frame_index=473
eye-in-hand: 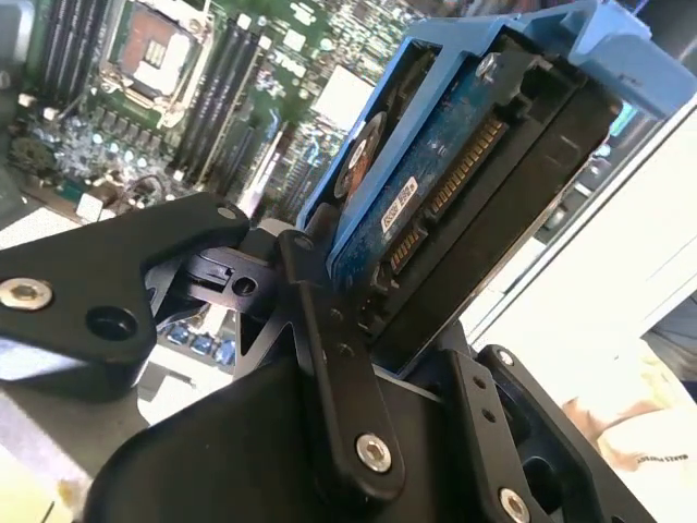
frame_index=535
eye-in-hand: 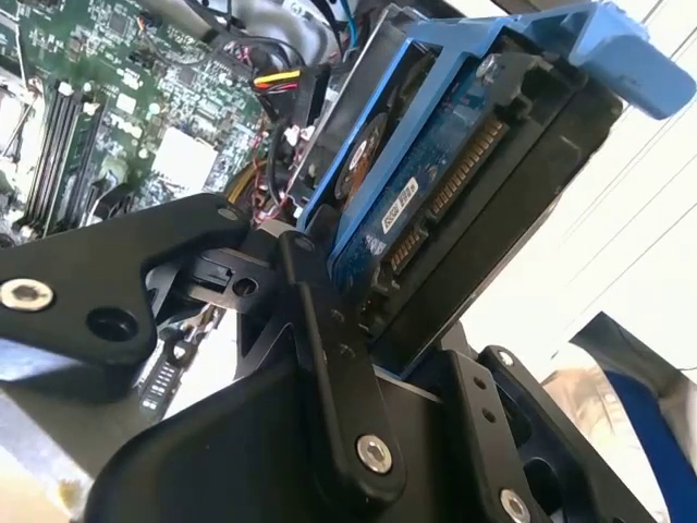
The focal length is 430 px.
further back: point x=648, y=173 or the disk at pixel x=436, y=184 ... point x=648, y=173
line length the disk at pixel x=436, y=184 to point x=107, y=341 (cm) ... 7.1
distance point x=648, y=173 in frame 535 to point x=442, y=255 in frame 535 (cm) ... 39.7
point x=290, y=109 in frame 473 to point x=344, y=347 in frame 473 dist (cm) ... 33.0
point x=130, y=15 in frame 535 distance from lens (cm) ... 32.0
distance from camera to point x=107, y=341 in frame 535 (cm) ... 6.4
